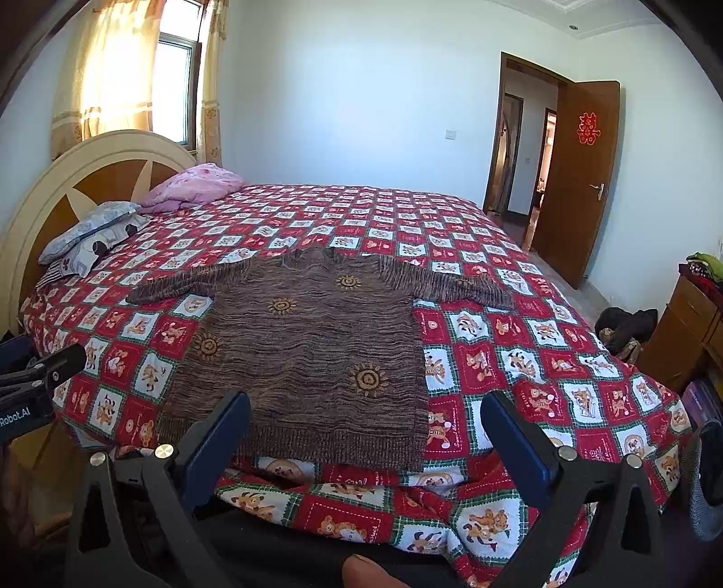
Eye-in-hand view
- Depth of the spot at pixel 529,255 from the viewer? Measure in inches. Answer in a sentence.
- Looking through the camera, the spot at pixel 529,255 is about 104.2 inches away.
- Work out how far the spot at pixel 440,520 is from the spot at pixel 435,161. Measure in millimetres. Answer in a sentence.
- The Euclidean distance from the spot at pixel 440,520 to the spot at pixel 435,161 measures 2621 millimetres.
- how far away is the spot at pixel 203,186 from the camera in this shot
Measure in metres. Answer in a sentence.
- The distance between the lens and the spot at pixel 203,186 is 1.222 metres.
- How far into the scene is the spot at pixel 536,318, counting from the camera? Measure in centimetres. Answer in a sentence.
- From the viewpoint of this photo, the spot at pixel 536,318 is 50.9 centimetres away.
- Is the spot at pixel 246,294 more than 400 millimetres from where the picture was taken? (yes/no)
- Yes.
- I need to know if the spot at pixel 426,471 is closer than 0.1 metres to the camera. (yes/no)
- No.
